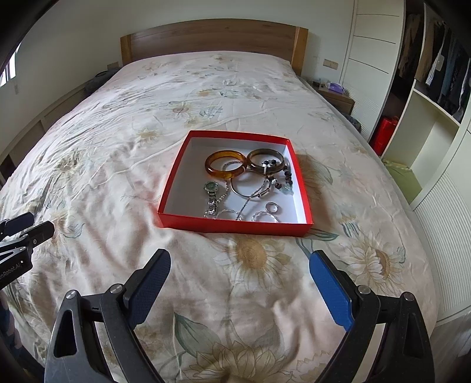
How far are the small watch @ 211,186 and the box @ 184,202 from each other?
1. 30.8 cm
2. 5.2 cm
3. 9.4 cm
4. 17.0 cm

2

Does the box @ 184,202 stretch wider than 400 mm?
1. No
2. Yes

1

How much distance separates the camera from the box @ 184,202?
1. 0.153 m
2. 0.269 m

2

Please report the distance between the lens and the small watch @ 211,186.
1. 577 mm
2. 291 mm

2

